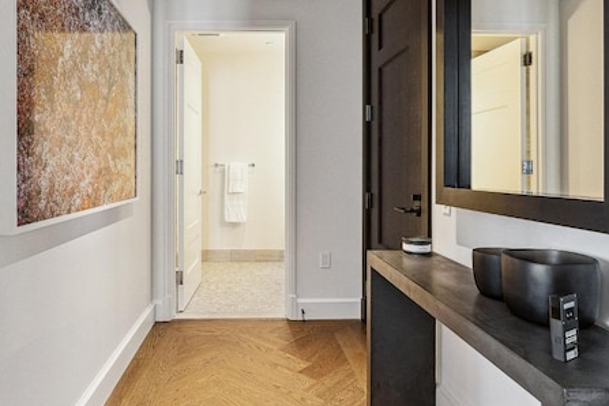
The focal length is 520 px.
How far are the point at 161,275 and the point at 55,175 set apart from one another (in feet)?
6.60

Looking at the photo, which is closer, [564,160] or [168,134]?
[564,160]

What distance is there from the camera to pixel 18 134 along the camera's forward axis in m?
1.32

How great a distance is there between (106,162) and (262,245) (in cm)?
370

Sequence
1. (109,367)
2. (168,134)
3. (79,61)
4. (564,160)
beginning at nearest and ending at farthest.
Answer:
(564,160), (79,61), (109,367), (168,134)

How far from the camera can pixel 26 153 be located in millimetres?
1367

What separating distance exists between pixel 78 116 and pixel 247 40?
336cm

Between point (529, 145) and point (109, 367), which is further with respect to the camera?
point (109, 367)

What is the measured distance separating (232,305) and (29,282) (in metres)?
2.55

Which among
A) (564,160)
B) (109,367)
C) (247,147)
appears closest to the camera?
(564,160)

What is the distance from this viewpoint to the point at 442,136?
204 cm

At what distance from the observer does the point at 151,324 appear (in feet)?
11.2

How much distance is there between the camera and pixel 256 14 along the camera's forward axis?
3.47 m

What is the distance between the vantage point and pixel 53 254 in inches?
66.0

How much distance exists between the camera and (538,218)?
145 centimetres

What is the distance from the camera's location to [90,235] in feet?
6.78

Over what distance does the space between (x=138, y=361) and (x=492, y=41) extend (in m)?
2.32

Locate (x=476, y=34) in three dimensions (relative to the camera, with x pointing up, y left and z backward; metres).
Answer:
(0.58, -0.59, -1.82)

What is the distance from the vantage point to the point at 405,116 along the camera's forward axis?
8.90ft

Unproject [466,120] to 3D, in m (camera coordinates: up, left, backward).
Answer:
(0.30, -0.58, -1.91)

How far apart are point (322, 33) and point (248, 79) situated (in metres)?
2.18

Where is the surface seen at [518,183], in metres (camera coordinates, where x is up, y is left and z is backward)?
(0.06, -0.62, -1.58)

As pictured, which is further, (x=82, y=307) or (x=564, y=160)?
(x=82, y=307)
